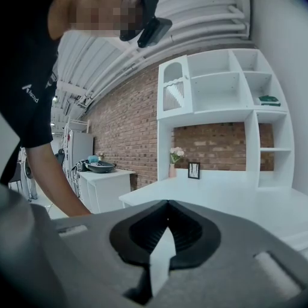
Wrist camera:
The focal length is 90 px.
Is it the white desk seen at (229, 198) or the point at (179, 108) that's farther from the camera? The point at (179, 108)
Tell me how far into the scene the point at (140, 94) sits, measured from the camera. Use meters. 1.390m
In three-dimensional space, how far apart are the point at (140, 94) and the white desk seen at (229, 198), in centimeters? 173.0cm
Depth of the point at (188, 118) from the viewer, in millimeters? 679mm
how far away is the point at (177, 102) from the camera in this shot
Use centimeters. 64.7cm
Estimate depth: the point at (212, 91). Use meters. 0.677m
